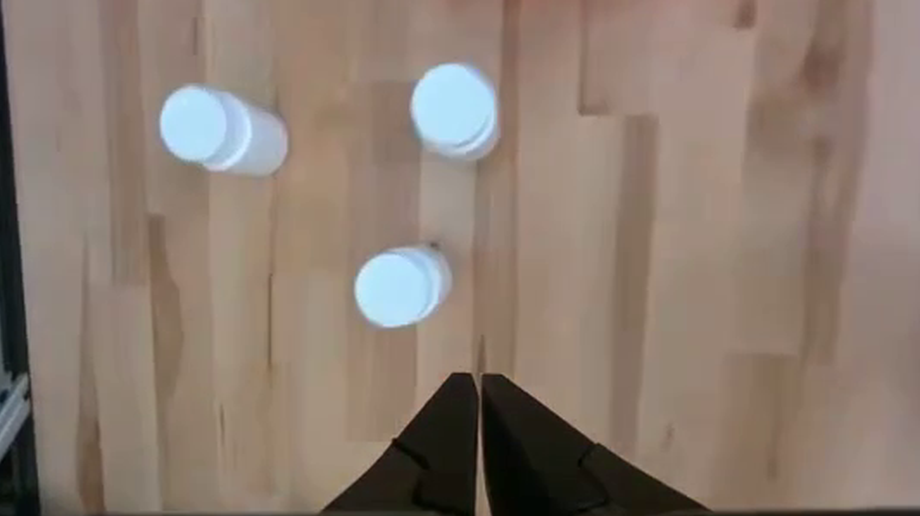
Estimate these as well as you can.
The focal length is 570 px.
The direction the bottle at (221, 135) must move sideways to be horizontally centred in the image is right.
Since the round cap at (451, 95) won't move, the bottle at (221, 135) must go to the right in the image to meet it.
